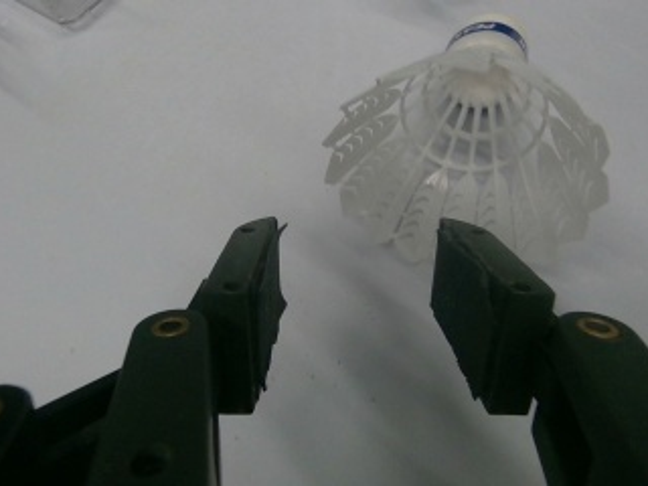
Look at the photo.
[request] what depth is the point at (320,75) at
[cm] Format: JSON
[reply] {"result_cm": 17.0}
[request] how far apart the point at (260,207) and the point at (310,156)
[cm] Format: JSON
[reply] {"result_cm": 2.5}
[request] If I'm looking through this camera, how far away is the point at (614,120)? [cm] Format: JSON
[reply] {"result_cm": 13.8}
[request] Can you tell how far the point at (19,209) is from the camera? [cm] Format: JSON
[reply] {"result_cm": 17.0}
